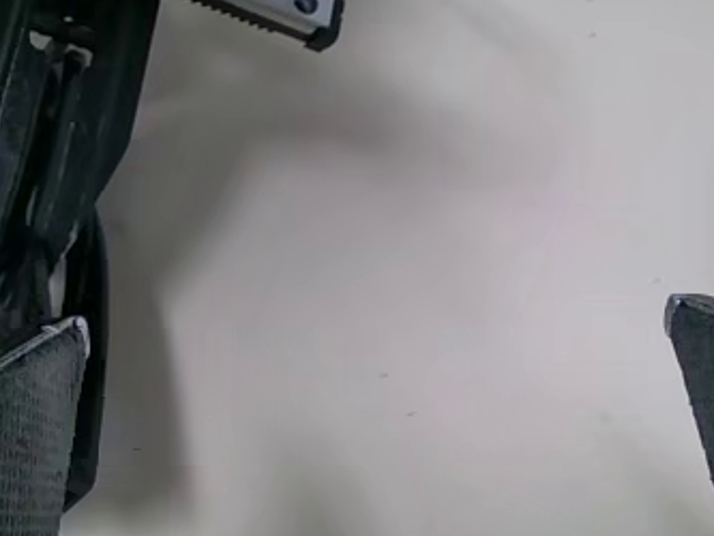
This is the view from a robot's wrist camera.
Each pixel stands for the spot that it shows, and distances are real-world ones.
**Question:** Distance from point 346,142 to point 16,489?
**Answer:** ~20.8 centimetres

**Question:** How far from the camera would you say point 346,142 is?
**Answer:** ~27.3 centimetres

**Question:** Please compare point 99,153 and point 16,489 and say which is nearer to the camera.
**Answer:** point 16,489

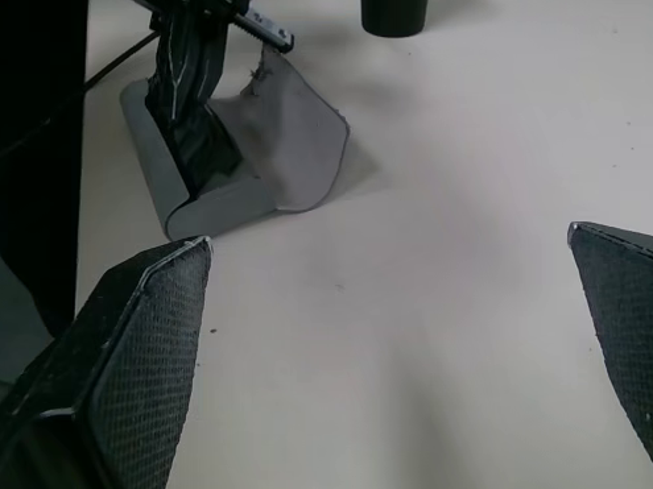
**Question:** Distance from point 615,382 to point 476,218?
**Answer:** ~19.5 centimetres

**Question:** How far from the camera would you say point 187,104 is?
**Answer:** ~29.5 centimetres

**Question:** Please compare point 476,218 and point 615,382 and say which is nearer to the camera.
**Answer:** point 615,382

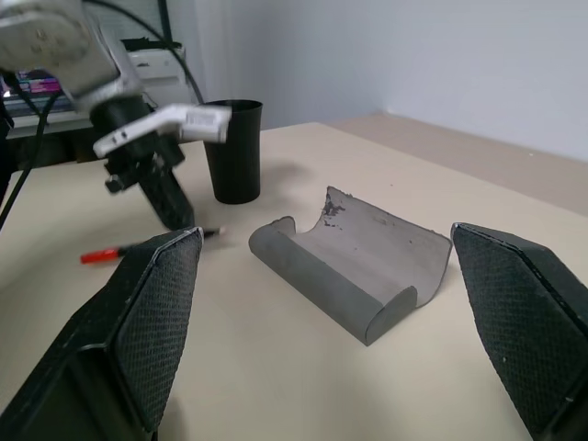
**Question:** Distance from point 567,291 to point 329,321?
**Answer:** ~21.5 centimetres

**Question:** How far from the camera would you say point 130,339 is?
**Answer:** ~6.0 centimetres

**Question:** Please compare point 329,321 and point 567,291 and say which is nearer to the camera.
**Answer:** point 567,291

